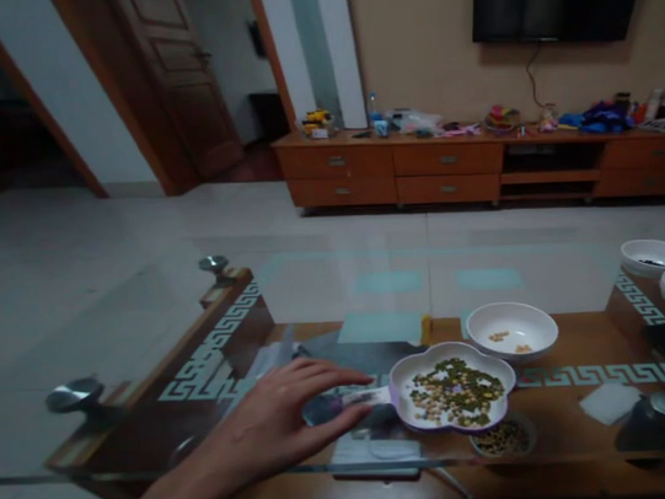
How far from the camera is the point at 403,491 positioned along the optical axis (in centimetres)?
61.9

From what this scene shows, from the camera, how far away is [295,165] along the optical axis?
6.242 ft

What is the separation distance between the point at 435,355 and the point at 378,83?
6.475ft

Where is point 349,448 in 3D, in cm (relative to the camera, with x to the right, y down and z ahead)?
(3.6, 48.0, 70.3)

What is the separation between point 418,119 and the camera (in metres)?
1.837

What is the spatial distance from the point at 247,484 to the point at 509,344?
0.345m

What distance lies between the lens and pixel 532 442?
1.996ft

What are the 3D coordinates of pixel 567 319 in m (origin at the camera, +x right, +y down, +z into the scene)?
(0.658, 0.268, 0.947)

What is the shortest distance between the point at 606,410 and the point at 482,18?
547.0 centimetres

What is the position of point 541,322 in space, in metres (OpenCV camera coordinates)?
(0.278, 0.131, 0.458)

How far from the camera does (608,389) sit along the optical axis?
0.681m

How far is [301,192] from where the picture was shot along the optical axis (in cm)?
202.1

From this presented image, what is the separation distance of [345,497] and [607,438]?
0.480 m

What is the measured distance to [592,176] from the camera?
1646 millimetres

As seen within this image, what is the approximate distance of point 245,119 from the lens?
3.785 metres

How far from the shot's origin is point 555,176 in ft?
5.482
